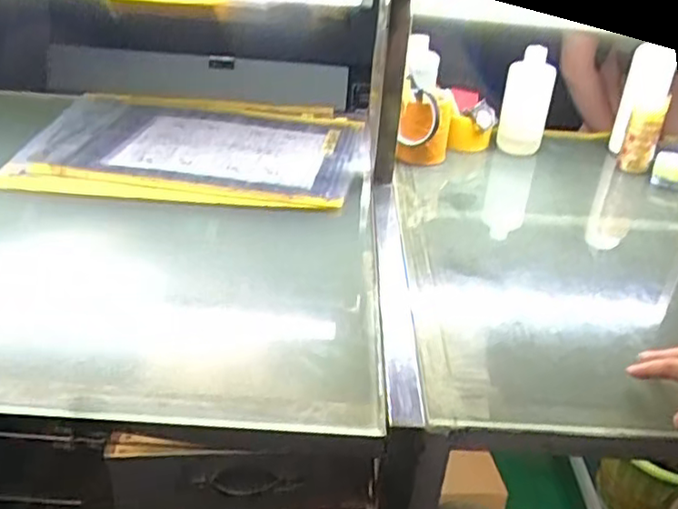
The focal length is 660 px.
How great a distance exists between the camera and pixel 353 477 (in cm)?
60.1

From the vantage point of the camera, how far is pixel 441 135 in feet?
3.63

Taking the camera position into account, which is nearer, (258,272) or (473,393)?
(473,393)

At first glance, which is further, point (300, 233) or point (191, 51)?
point (191, 51)

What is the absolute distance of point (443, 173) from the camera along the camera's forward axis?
113.2 cm

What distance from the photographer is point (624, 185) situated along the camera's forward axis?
111.3cm

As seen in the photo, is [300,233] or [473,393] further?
[300,233]

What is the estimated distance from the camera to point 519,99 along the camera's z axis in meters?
1.15

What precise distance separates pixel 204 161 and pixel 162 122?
15.5 cm

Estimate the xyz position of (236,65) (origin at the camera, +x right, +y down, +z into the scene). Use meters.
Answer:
(-0.284, -0.524, 1.841)

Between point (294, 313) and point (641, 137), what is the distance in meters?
0.67

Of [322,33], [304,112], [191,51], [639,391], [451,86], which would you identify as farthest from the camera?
[322,33]

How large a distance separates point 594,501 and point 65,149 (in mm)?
1146

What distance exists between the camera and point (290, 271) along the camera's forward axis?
1162 millimetres

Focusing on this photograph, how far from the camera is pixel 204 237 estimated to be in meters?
1.00

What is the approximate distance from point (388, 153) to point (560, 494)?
73.7cm

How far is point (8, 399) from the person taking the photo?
54.6 centimetres

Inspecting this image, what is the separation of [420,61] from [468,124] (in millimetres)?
138

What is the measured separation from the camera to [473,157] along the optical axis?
1.17 meters

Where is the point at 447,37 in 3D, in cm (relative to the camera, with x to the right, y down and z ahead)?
(19.2, -38.4, 117.4)

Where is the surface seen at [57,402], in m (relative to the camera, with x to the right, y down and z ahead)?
(-0.233, 0.122, 0.549)

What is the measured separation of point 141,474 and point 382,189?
1.859 ft

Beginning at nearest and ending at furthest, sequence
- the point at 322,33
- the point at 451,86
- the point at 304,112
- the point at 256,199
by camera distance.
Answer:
the point at 256,199 → the point at 451,86 → the point at 304,112 → the point at 322,33
